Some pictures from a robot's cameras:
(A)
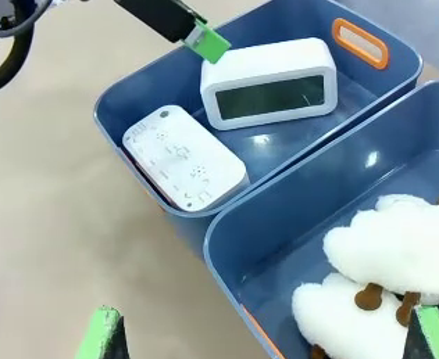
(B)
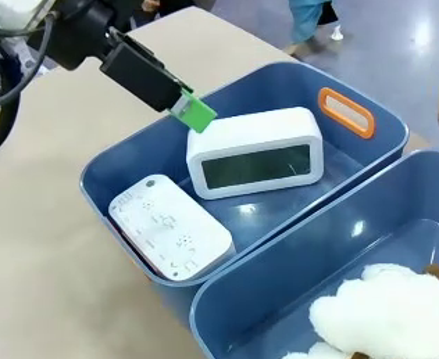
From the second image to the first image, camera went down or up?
down
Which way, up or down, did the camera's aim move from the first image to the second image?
up
